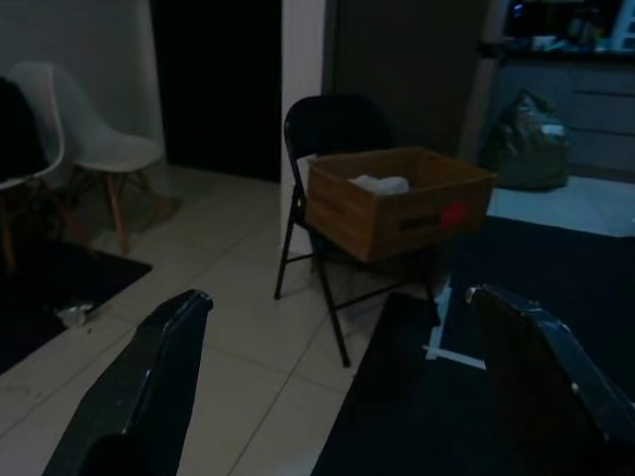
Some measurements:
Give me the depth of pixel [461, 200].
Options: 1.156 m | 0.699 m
1.156 m
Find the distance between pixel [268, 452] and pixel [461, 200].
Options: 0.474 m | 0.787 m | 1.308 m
0.787 m
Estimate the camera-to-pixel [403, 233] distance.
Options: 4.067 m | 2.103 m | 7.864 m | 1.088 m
1.088 m
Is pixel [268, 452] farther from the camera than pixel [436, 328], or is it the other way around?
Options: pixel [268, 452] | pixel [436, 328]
pixel [436, 328]
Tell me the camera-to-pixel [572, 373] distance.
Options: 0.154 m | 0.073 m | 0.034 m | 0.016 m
0.073 m
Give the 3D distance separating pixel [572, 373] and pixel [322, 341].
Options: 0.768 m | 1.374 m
1.374 m
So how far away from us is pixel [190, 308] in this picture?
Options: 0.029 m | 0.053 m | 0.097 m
0.097 m
